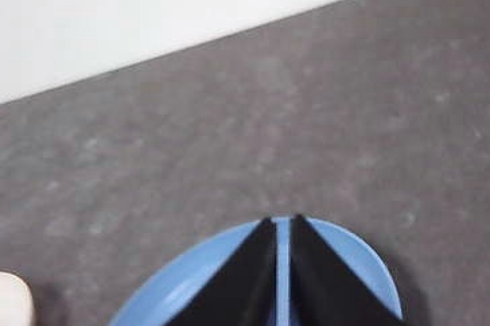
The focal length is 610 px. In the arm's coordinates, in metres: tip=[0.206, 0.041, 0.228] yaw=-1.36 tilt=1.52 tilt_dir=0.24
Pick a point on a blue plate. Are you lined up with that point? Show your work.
Blue plate: pixel (166, 294)
Going straight down, the gripper lands: below the picture
Offset right in the picture ≈ -0.163 m
Offset up in the picture ≈ 0.223 m
Picture right, in the arm's axes = (cos(yaw), sin(yaw)) = (cos(-1.36), sin(-1.36)) = (0.209, -0.978)
Picture up, in the arm's axes = (-sin(yaw), cos(yaw)) = (0.978, 0.209)
Move = offset right · picture right + offset up · picture up = -0.163 · (0.209, -0.978) + 0.223 · (0.978, 0.209) = (0.184, 0.206) m
Target = tip + move = (0.206, 0.041) + (0.184, 0.206) = (0.390, 0.247) m
Distance to move = √(0.184² + 0.206²) = 0.276 m
Lined up (within 0.02 m)? 0.276 ≥ 0.02, so no
